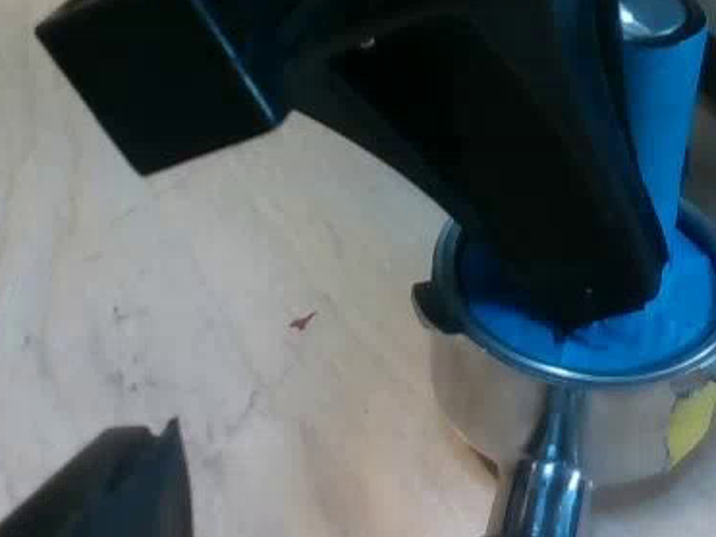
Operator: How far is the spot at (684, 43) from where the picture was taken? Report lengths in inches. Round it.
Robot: It's about 7 in away.
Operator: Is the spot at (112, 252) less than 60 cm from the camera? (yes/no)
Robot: Yes.
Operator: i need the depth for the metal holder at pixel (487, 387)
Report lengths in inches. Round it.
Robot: Roughly 8 in from the viewpoint.
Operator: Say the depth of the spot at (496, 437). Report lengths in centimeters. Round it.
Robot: Approximately 22 cm.
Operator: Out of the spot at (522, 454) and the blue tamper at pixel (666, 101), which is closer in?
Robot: The blue tamper at pixel (666, 101) is nearer the lens.
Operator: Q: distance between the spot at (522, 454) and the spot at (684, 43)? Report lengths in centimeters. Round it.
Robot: Around 8 cm.
